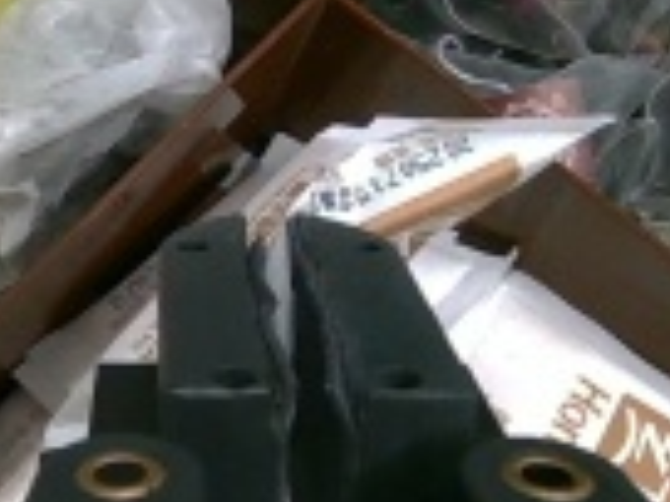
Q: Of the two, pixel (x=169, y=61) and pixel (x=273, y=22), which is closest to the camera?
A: pixel (x=169, y=61)
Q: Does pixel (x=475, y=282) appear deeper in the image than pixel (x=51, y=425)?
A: yes
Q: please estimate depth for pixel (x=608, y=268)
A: 7.1in
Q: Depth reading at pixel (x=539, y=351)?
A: 7.0in
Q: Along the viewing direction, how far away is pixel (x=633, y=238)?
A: 6.8in
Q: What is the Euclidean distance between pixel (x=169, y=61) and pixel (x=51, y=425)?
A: 2.3in
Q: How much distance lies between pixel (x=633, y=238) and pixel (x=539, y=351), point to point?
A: 0.9in
